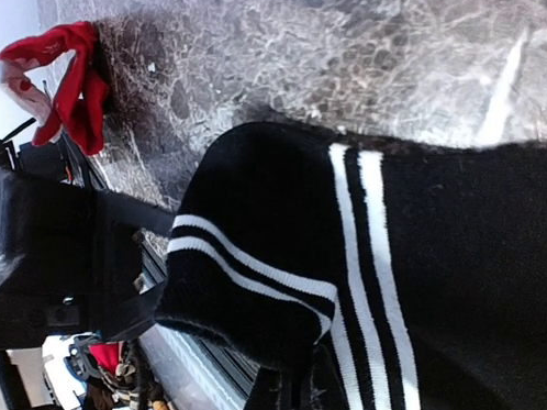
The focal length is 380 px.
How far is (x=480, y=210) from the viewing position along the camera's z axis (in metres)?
0.06

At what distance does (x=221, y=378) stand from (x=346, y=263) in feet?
0.66

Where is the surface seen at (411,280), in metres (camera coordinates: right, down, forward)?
(0.029, 0.016, 0.076)

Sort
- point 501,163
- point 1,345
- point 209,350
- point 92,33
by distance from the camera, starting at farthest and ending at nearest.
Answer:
point 209,350, point 92,33, point 1,345, point 501,163

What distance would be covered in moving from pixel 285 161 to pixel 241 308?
3.7cm

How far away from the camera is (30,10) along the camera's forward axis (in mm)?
468

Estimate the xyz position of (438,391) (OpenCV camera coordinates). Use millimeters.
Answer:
(41, 47, 80)

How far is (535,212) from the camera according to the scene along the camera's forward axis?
2.01 inches

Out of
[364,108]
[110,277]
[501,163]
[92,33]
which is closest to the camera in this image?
[501,163]

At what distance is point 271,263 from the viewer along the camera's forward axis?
0.308ft

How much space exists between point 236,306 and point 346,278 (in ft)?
0.09

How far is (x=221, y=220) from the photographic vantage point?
0.09m

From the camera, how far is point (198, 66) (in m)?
0.12

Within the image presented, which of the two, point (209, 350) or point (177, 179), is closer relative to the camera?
point (177, 179)

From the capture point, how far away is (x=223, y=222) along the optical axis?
9.4 cm

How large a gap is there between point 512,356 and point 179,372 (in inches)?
13.81

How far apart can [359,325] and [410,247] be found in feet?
0.09

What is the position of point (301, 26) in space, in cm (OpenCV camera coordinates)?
(0.6, -4.2, 8.2)

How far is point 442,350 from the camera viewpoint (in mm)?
75

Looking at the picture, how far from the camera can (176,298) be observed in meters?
0.08

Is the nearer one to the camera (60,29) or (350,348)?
(350,348)

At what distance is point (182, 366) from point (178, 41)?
295mm

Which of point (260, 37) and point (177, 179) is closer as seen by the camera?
point (260, 37)
